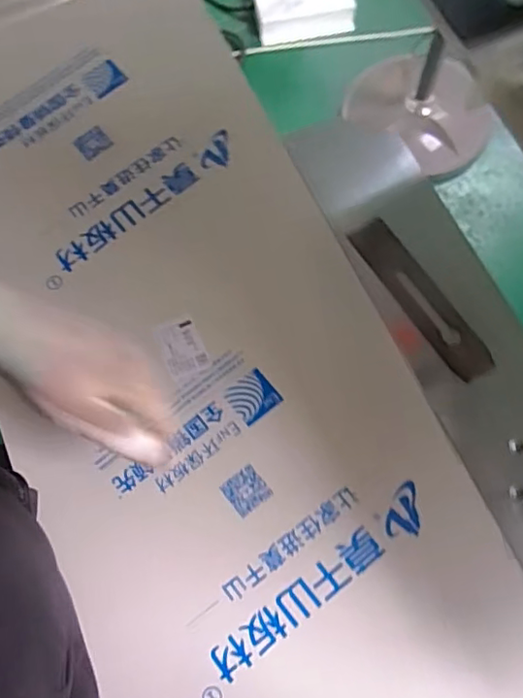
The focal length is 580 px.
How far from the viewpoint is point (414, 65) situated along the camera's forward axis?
1.82m

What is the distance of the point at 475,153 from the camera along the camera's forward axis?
1.81 metres

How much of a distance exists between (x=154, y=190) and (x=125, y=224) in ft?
0.15

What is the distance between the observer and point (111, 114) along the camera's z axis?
64.9 centimetres

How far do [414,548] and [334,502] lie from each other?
0.243 ft

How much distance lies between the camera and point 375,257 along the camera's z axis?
0.58m

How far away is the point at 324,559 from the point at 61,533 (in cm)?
22.7

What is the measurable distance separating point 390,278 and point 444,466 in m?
0.19

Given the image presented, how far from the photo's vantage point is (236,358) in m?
0.54

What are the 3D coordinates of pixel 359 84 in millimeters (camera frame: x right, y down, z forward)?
(274, -755, 1889)

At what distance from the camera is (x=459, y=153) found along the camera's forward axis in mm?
1832

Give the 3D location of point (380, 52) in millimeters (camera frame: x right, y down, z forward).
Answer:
(329, -831, 1867)

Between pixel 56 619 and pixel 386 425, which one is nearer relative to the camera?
pixel 56 619

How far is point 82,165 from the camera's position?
0.61m

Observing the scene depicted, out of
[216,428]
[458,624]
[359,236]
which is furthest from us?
[359,236]

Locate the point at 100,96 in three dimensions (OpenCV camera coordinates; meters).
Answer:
(-0.182, -0.265, 0.661)

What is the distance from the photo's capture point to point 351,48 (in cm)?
193.8

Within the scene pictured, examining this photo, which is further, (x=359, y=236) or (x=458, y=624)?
(x=359, y=236)

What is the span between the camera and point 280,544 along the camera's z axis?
46.4 centimetres

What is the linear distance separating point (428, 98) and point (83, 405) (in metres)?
1.64

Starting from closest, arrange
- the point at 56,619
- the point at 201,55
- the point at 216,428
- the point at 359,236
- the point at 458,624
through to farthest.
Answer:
the point at 56,619 → the point at 458,624 → the point at 216,428 → the point at 359,236 → the point at 201,55

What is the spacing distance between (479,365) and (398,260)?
0.12m

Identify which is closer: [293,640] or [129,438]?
[129,438]
